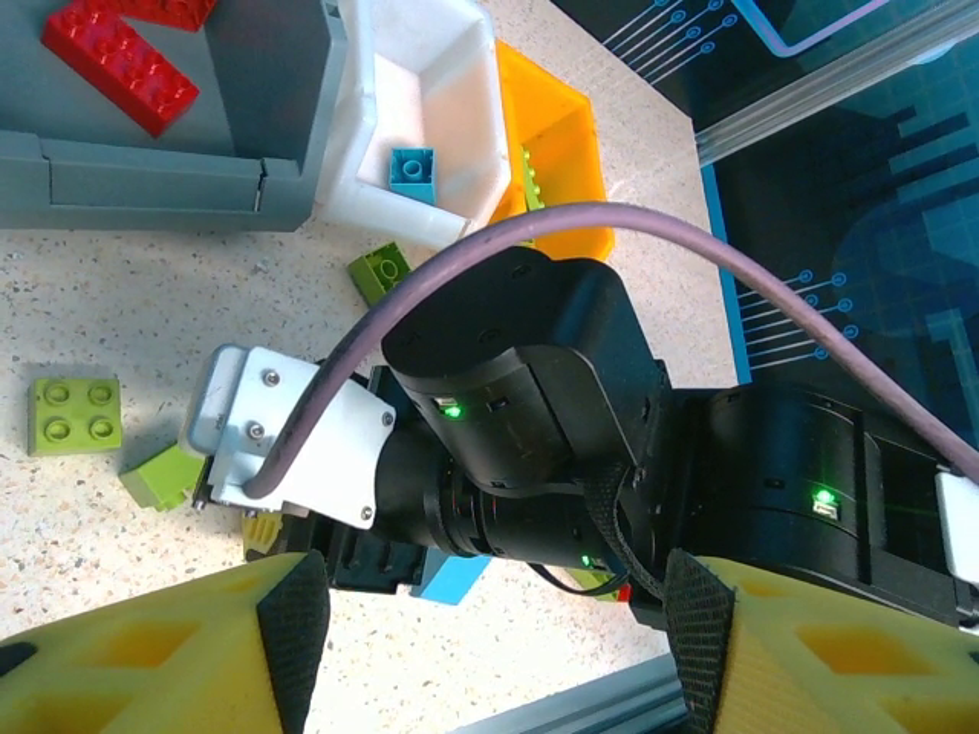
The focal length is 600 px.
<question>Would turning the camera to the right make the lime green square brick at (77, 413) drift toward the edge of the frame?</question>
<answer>Yes</answer>
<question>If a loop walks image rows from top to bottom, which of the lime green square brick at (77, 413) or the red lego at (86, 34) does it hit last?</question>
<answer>The lime green square brick</answer>
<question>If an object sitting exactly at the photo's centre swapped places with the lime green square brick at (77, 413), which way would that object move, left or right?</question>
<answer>Left</answer>
